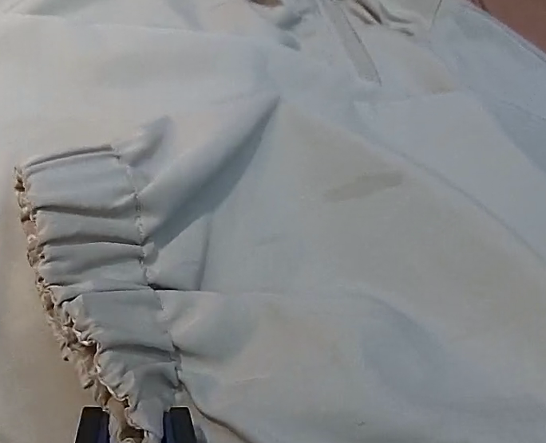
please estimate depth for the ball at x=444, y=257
This image doesn't seem to have a ball in it.
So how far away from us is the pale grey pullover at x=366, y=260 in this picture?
I'd say 16.9cm.
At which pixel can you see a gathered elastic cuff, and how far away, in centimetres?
x=103, y=284, 12.8cm
